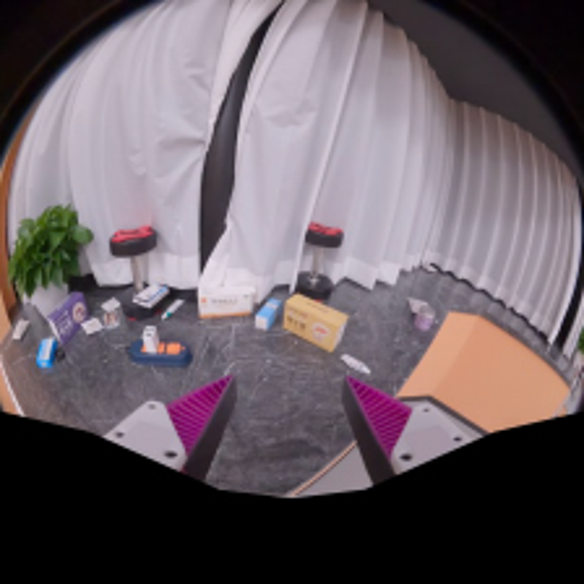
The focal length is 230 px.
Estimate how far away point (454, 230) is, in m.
1.369
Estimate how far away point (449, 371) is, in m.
1.278
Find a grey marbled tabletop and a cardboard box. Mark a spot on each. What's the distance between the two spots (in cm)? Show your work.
Grey marbled tabletop: at (288, 366), depth ≈ 56.6 cm
Cardboard box: at (316, 321), depth ≈ 62.2 cm
Offset in the image plane ≈ 13.4 cm
Depth offset = 62.2 - 56.6 = 5.6 cm
Distance = sqrt(offset in the image plane^2 + depth offset^2) = sqrt(13.4^2 + 5.6^2) = 14.5 cm
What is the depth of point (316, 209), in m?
0.838
